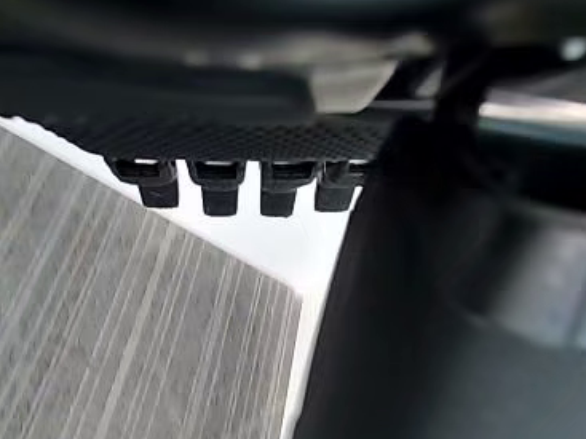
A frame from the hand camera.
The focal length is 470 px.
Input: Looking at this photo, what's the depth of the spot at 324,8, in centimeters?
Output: 4.8 cm
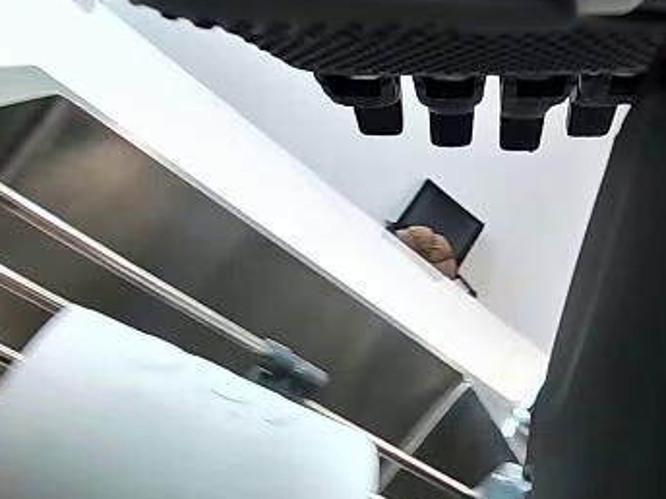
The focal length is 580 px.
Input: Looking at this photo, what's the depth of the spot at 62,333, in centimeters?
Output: 22.4 cm
